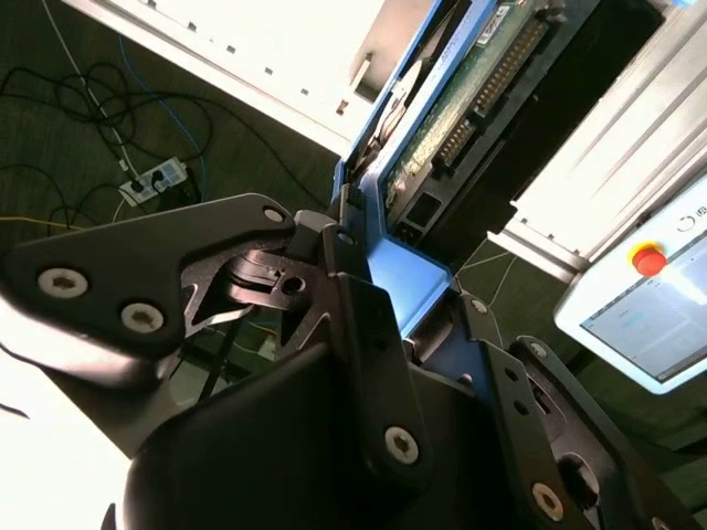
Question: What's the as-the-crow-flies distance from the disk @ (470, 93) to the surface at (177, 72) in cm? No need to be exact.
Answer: 132

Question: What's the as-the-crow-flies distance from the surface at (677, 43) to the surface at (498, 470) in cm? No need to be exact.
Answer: 48

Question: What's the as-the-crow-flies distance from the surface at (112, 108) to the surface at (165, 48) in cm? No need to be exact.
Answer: 105

